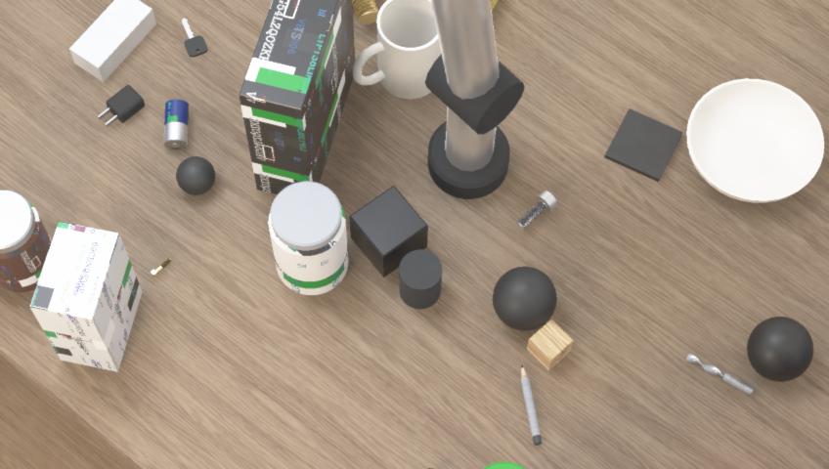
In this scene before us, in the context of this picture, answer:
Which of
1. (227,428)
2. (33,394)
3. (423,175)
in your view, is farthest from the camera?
(33,394)

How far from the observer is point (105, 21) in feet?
5.878

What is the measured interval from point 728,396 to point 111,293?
635 millimetres

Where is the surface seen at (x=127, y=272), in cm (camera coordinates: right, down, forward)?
(-28.9, 3.8, 161.8)

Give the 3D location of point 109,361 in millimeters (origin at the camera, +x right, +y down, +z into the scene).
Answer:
(-309, 129, 1630)

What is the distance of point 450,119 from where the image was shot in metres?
1.642

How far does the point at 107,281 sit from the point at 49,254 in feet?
0.201

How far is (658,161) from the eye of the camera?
1.756m

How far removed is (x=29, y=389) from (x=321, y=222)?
93.2cm

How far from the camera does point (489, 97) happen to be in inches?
61.35

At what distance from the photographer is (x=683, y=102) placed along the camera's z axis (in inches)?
70.64

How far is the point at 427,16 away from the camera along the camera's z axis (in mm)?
1750

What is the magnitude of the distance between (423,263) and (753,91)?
1.396 ft

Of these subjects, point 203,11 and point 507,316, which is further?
point 203,11

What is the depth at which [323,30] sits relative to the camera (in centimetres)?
157.9

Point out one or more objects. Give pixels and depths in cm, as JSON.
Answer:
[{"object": "box", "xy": [87, 296], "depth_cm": 152.9}, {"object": "block", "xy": [388, 231], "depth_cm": 166.3}]

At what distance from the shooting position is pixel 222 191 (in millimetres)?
1745

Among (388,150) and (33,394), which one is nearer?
(388,150)
